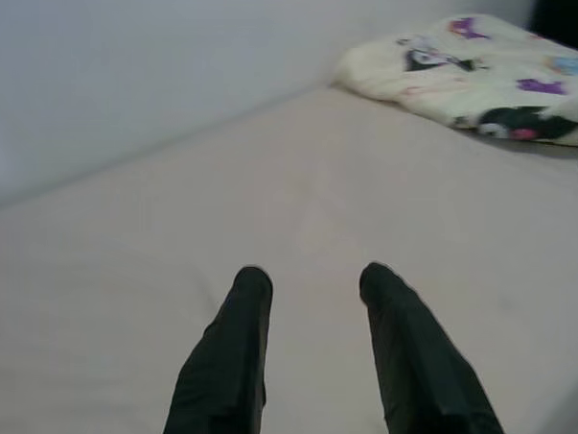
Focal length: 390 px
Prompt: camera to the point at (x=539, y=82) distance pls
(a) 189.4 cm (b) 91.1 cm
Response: b

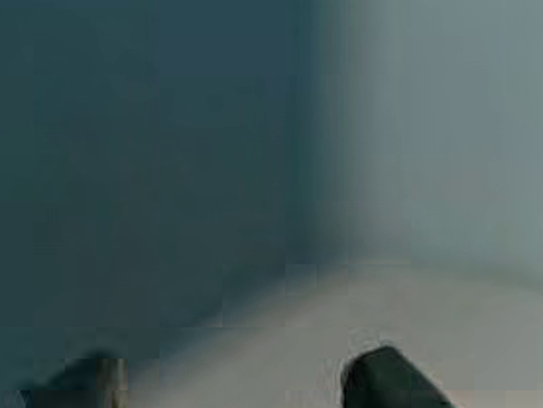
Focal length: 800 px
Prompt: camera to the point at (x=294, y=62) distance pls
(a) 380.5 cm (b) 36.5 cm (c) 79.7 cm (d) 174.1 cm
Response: c

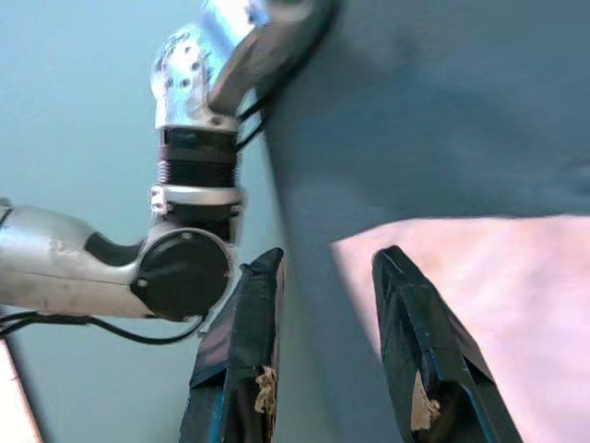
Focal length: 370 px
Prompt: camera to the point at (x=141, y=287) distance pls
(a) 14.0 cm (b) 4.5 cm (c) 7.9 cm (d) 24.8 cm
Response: d

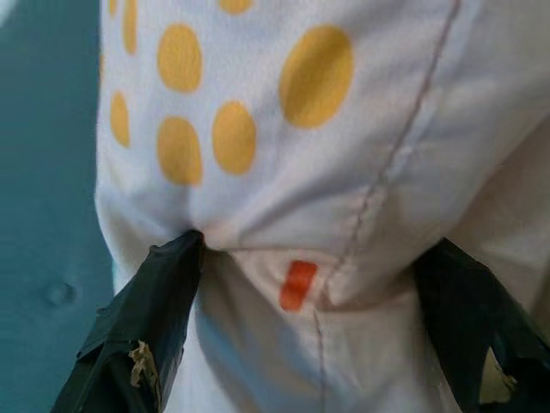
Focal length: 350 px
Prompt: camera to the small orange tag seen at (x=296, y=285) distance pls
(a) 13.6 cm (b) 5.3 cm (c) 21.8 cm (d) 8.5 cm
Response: d

